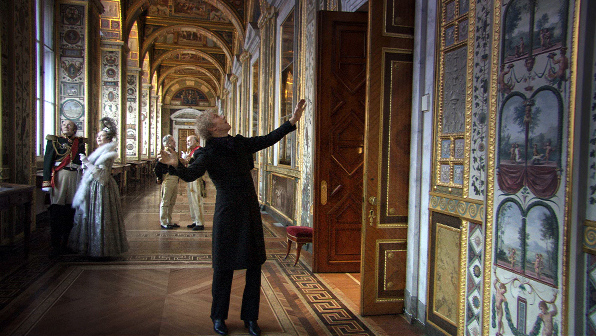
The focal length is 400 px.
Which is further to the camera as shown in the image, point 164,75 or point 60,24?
point 164,75

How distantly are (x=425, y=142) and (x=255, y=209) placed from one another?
1462 mm

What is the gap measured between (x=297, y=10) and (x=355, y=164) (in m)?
3.62

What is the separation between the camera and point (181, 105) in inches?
1294

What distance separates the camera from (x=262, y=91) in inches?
411

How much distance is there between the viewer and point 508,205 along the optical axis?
85.7 inches

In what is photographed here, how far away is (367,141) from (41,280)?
370 cm

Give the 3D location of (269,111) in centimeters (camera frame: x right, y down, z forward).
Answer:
(-68, -136, 962)

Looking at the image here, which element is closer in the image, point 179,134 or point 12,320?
point 12,320

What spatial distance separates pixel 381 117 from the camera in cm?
341

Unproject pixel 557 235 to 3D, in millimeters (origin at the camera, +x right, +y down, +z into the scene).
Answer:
(1240, 322, 1896)

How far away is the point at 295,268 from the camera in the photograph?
4980 millimetres

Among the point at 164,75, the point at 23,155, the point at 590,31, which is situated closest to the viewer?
the point at 590,31

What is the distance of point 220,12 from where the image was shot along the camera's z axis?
17.4 metres

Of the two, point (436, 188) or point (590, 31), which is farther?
point (436, 188)

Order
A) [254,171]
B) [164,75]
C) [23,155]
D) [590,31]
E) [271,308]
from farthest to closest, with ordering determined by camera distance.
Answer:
[164,75]
[254,171]
[23,155]
[271,308]
[590,31]

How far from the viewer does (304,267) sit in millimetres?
5004

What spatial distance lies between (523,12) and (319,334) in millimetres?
2561

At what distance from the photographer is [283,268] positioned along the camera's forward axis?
497cm

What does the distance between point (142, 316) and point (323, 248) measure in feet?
6.94

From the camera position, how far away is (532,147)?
2.02 m

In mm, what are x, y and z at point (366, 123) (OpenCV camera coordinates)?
(588, -379, 3406)

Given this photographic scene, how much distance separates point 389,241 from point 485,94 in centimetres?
155
